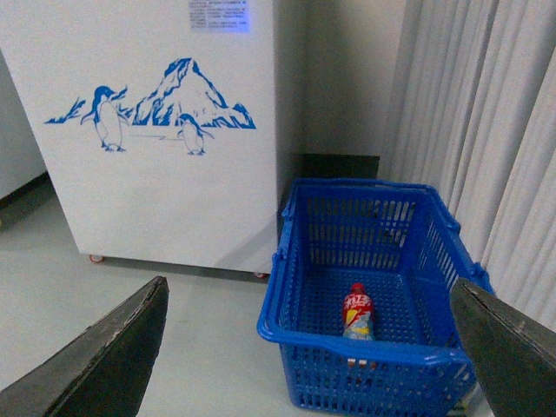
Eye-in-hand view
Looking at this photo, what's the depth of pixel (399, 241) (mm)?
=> Depth: 791 mm.
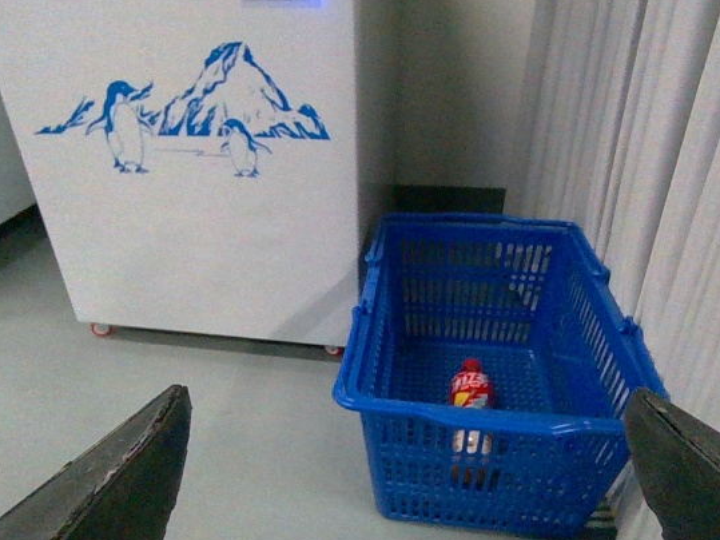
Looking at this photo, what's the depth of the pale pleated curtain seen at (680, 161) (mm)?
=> Depth: 526 mm.
